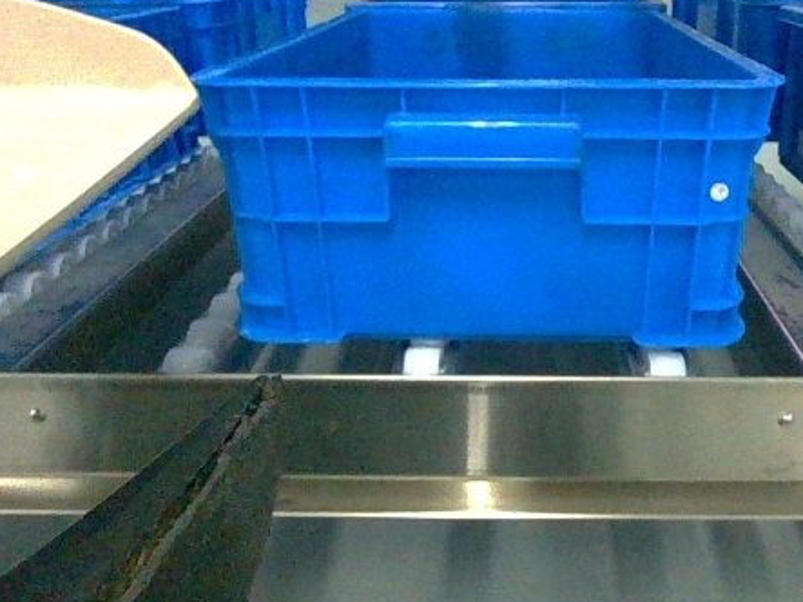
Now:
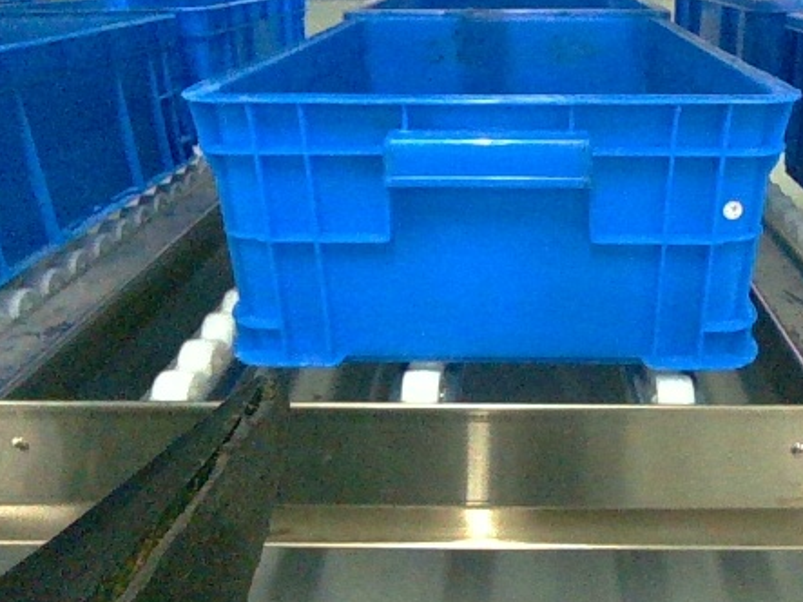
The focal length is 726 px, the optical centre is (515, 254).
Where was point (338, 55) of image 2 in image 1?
[340, 43]
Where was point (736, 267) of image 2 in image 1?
[723, 247]
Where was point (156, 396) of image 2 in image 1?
[167, 370]
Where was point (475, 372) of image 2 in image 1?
[474, 349]
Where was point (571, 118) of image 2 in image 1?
[563, 102]
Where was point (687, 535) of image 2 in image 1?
[677, 505]
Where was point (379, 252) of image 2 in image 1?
[379, 232]
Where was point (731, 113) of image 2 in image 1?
[717, 98]
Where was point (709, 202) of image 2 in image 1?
[696, 183]
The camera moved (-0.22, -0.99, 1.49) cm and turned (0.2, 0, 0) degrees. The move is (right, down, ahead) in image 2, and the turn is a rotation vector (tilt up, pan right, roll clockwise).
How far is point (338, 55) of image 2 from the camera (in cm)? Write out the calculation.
Match in image 1: (340, 43)
Lens distortion: small
Corrected for the turn = (340, 43) rotated by (-0.2, 0, 0) degrees = (340, 46)
Disparity in y = 46 - 55 = -9 px, too small to triangulate
Depth by eye ≈ 66.9 cm
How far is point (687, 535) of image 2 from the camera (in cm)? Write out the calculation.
Match in image 1: (677, 505)
Lens distortion: small
Corrected for the turn = (677, 505) rotated by (-0.2, 0, 0) degrees = (677, 508)
Disparity in y = 508 - 535 = -27 px
Pixels from centre = 508 - 254 = 254 px
Depth = (focal length · move down - pixels from centre · move ahead) / disparity = (726 · (-0.99) - 254 · 1.49) / (-27) = (-718.74 - 378.46) / (-27) = -1097.2 / (-27) = 40.6 cm
